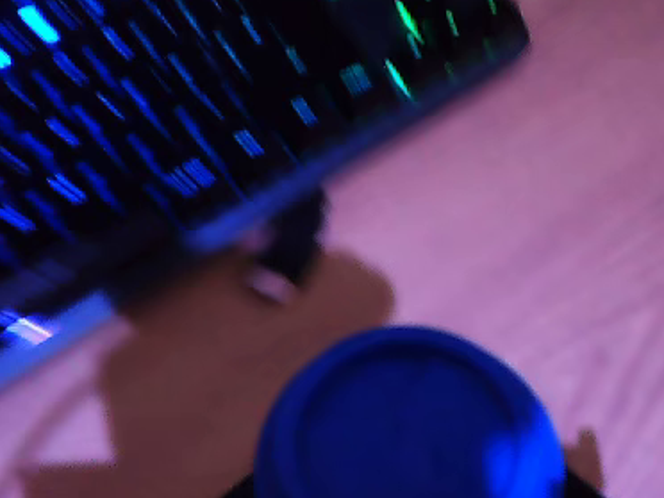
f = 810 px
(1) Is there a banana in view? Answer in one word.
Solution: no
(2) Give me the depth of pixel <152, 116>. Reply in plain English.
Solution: Approximately 0.301 meters.
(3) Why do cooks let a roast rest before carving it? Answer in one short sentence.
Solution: Resting helps the meat keep its juices when it is cut.
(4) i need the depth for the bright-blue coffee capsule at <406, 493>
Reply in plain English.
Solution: It's about 0.074 meters away.
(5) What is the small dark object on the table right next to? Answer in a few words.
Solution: the edge of a lit keyboard
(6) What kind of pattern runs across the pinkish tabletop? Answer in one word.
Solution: woodgrain
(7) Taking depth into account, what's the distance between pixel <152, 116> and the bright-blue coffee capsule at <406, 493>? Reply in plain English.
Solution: Somewhere around 0.249 meters.
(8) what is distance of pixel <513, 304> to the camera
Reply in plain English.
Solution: 0.304 meters.
